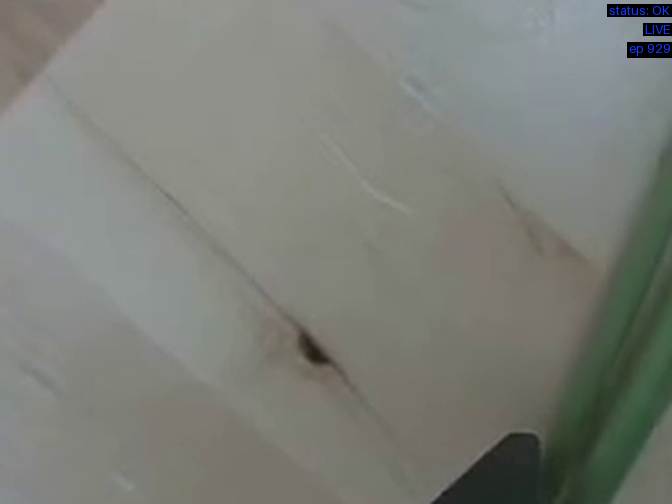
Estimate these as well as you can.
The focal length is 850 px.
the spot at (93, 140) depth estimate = 11.9 cm.
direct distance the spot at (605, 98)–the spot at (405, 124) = 2.7 cm.
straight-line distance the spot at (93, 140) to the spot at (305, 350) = 3.8 cm.
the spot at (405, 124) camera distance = 11.4 cm.
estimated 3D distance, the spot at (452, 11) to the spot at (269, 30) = 2.4 cm.
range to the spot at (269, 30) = 11.6 cm.
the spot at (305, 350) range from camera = 11.6 cm.
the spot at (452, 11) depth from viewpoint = 11.3 cm.
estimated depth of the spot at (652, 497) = 10.9 cm.
